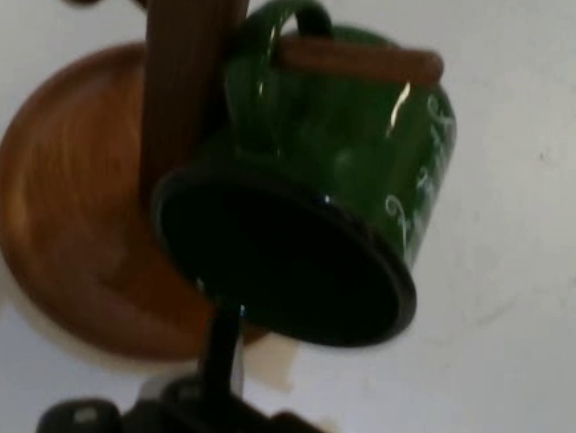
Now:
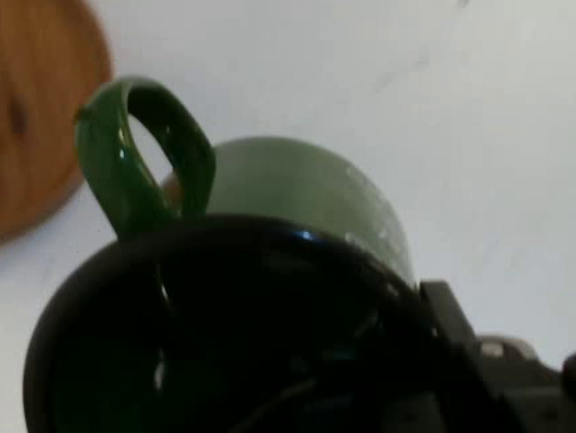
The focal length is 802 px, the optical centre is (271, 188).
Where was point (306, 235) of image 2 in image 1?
moved
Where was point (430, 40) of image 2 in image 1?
out of view
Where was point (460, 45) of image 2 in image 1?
out of view
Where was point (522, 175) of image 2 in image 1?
out of view
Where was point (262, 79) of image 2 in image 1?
[464, 247]
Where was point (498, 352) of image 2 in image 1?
on the gripper
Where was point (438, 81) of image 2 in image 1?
out of view
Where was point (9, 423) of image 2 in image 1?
out of view
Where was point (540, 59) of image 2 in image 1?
out of view
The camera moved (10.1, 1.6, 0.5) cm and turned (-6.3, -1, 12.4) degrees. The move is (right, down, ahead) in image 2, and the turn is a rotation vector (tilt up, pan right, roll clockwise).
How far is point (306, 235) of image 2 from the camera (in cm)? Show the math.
Same point in image 1: it moved, so can't triangulate
Depth ≈ 14.2 cm
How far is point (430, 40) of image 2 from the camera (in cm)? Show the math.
Same point in image 1: out of view, so can't triangulate
Depth ≈ 38.4 cm
